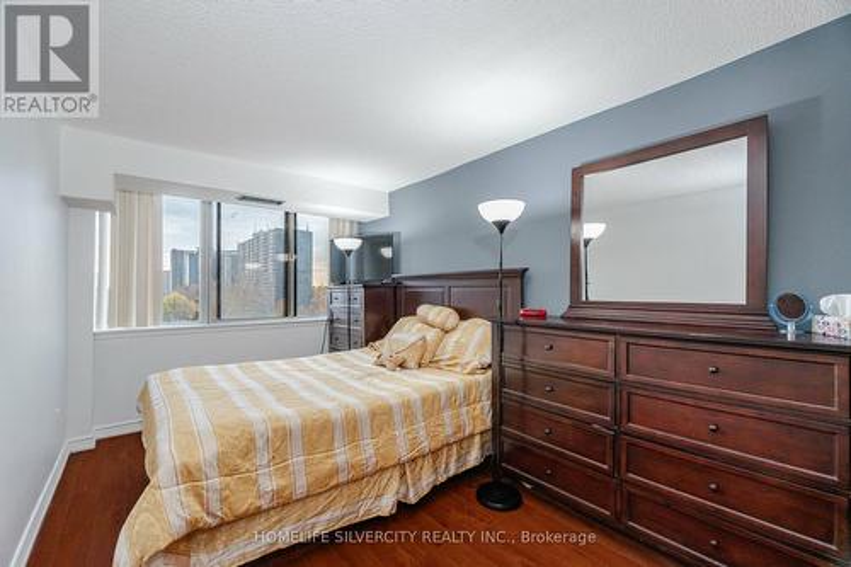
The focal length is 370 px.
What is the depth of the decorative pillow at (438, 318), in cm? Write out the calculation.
Endpoints: (416, 308), (458, 324)
True size: about 40.1 cm
Size in the image = sqrt((458 - 416)^2 + (324 - 308)^2) = 45 px
Distance from the camera = focal length * true size / size in the image = 370 * 40.1 / 45 = 329.7 cm
